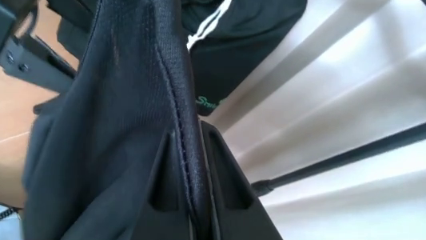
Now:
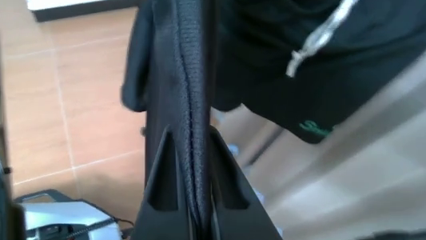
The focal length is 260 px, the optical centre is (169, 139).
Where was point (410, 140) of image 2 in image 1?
[270, 110]
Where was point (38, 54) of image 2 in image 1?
out of view
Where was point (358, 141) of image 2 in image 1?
[237, 111]
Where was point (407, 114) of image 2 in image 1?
[268, 90]
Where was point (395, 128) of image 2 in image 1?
[261, 101]
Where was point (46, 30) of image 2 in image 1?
out of view
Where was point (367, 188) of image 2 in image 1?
[243, 149]
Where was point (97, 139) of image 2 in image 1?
out of view
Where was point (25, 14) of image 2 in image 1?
out of view
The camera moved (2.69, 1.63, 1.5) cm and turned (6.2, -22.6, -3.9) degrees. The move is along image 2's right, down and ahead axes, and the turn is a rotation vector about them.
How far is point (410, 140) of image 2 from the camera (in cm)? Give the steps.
Same point in image 1: (270, 110)
Lens distortion: too large to triangulate
Depth ≈ 55.2 cm
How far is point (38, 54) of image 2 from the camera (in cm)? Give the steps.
Same point in image 1: out of view, so can't triangulate
Depth ≈ 148.3 cm
